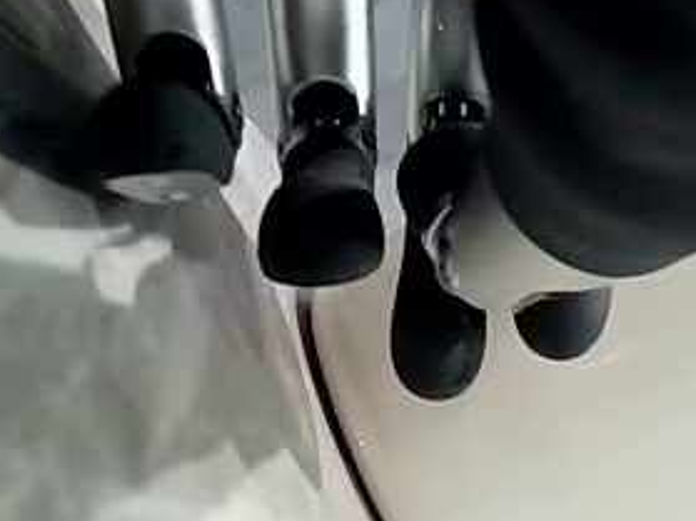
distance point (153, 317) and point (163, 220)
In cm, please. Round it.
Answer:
3 cm
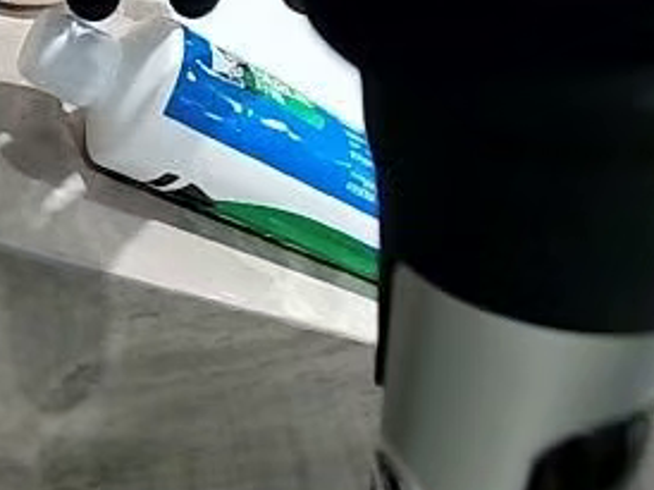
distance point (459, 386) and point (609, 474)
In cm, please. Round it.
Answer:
2 cm
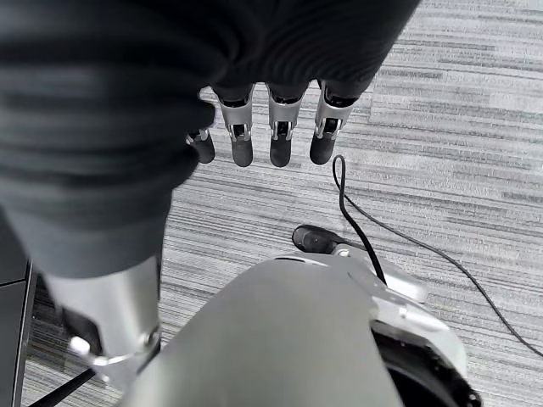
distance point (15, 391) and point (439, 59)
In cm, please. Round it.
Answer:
106 cm
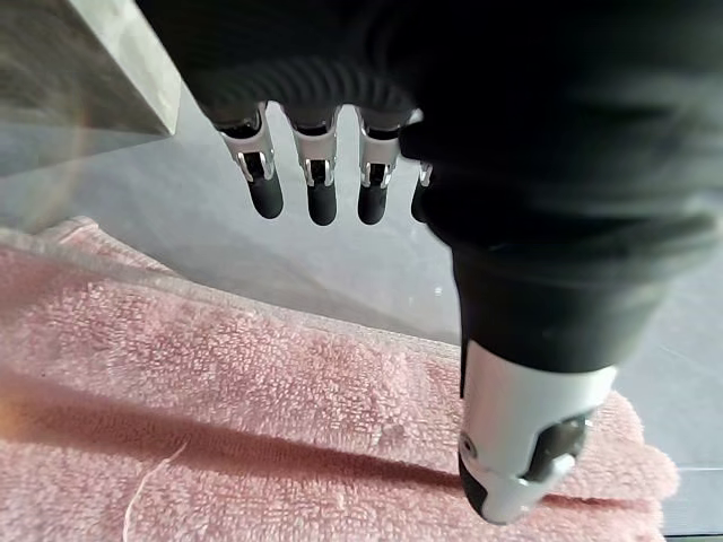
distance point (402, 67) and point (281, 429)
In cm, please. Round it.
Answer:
15 cm
